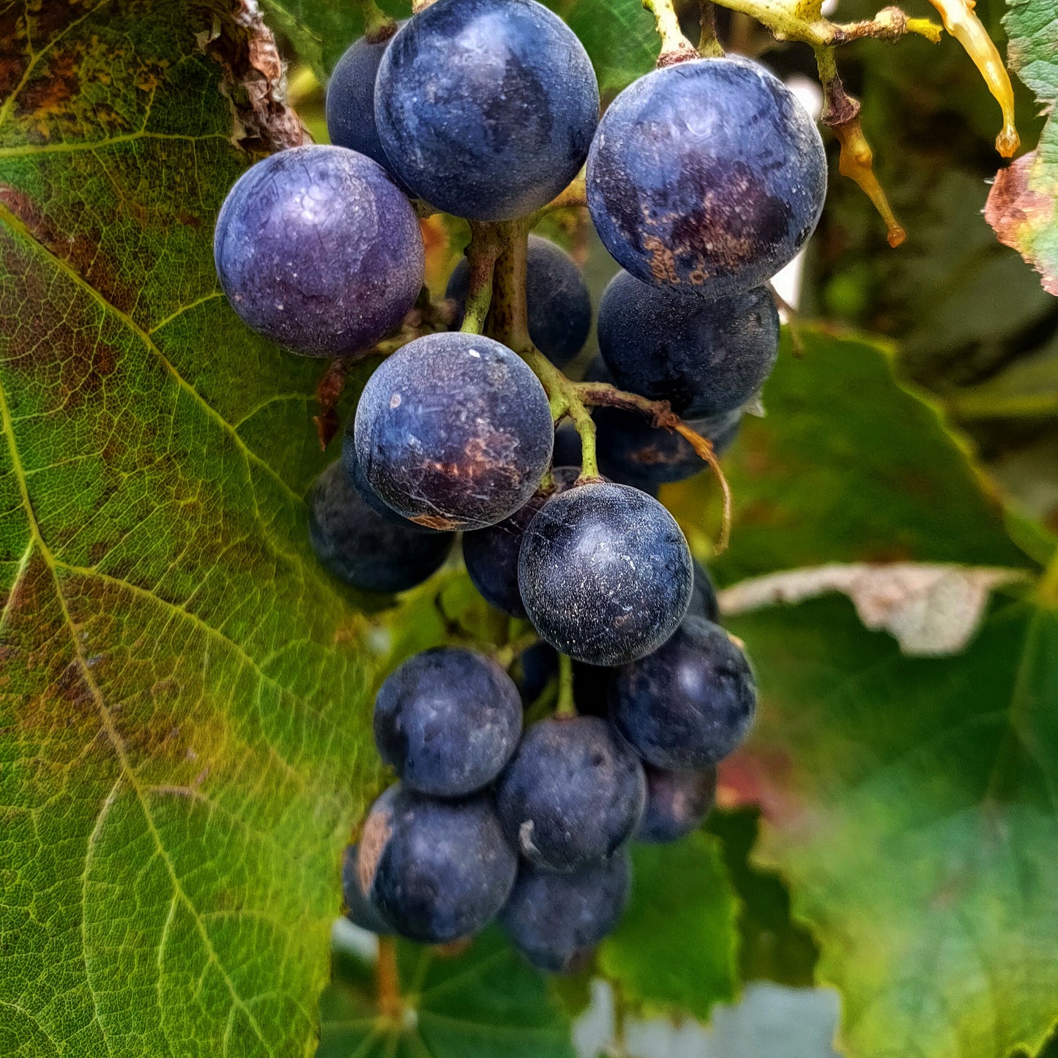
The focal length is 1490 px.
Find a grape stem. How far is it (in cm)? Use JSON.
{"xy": [549, 377], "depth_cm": 12.3}
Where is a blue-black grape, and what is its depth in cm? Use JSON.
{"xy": [706, 176], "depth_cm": 10.1}
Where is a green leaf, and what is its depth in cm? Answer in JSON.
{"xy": [848, 473], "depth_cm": 18.6}
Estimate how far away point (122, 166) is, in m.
0.123
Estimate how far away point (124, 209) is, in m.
0.124
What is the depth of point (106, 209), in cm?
12.4
